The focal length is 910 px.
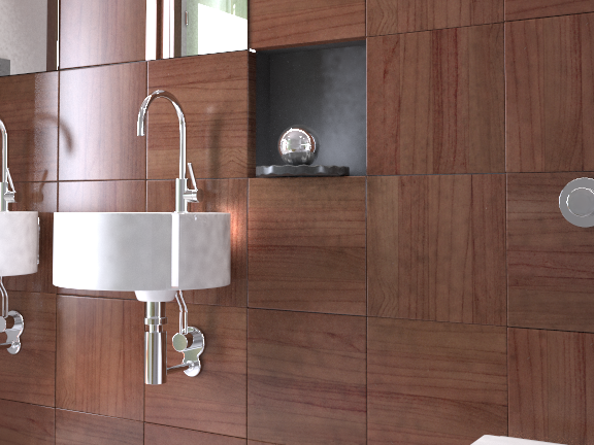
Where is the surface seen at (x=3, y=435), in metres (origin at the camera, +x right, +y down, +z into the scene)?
(-0.86, 0.62, 2.65)

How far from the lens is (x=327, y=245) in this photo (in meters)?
2.14

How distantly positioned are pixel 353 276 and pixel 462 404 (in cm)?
36

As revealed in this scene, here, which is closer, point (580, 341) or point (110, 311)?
point (580, 341)

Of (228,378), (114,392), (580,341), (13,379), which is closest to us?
(580,341)

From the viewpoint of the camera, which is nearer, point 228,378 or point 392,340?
point 392,340

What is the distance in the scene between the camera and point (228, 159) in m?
2.27

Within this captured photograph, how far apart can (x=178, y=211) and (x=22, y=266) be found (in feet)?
1.53

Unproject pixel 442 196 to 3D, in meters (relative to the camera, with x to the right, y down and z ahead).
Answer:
(0.31, -0.06, 2.01)

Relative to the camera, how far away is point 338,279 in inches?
83.8

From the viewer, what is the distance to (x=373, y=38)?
208 cm

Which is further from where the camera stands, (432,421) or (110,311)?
(110,311)

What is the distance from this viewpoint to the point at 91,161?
97.9 inches

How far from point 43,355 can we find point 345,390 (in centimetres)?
94

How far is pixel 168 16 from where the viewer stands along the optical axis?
2350 mm

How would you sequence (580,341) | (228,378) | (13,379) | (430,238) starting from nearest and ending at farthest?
(580,341) < (430,238) < (228,378) < (13,379)

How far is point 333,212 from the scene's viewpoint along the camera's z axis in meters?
2.13

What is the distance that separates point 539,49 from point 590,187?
0.98 ft

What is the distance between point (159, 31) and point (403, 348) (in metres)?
1.03

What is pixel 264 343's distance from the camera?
2226 millimetres

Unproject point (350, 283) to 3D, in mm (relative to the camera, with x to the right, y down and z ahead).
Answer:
(120, 139, 2115)

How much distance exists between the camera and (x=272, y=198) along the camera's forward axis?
87.1 inches

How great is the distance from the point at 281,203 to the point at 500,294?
21.9 inches
